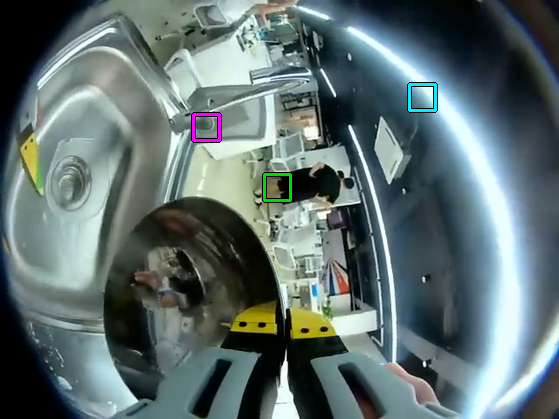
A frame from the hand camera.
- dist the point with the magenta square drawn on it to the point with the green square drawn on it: 2.8 m
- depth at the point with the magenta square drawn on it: 0.3 m
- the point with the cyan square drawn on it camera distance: 1.5 m
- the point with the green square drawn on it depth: 3.1 m
